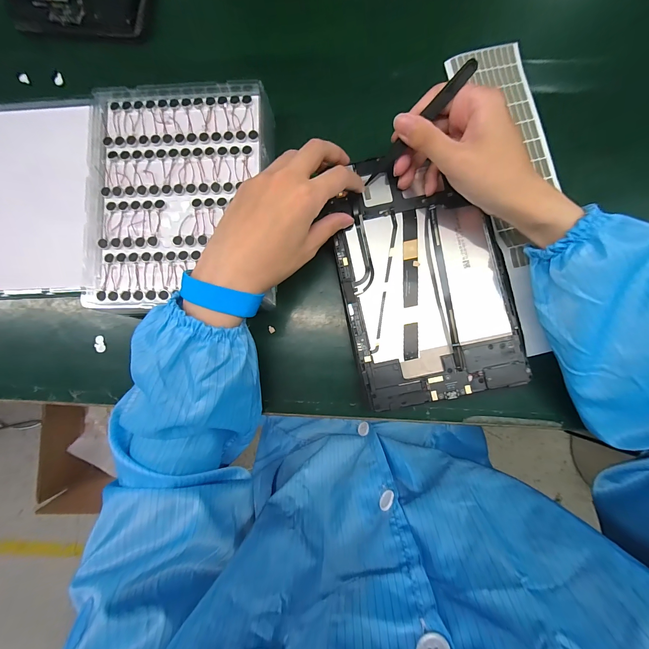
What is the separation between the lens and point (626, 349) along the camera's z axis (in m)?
0.23

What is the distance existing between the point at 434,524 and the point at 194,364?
0.802ft

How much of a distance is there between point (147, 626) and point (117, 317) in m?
0.27

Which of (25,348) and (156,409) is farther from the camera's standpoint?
(25,348)

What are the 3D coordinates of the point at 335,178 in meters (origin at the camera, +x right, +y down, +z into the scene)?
(0.009, -0.114, 0.227)

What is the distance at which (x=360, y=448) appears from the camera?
1.270 ft

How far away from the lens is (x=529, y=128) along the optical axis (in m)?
0.31

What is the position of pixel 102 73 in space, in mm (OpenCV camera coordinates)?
(-261, -295, 340)

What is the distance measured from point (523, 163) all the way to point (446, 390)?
0.20 meters

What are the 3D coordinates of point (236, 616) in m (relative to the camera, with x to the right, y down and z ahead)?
(-0.065, 0.216, 0.214)

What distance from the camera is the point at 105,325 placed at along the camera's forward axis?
315mm

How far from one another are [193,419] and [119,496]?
12.8 centimetres

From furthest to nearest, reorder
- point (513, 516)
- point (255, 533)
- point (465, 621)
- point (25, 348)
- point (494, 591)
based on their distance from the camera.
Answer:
point (25, 348), point (255, 533), point (513, 516), point (494, 591), point (465, 621)

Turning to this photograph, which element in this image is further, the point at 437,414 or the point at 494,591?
the point at 437,414

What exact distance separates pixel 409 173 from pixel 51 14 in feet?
1.47

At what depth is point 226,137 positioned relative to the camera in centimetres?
28.3

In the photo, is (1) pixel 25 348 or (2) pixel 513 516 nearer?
(2) pixel 513 516

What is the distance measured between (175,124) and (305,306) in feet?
0.72

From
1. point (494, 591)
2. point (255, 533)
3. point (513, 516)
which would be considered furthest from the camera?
point (255, 533)

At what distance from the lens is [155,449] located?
250 millimetres

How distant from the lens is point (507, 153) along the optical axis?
0.22 metres

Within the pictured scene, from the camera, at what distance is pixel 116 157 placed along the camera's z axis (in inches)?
11.26

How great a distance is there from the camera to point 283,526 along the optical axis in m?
0.29
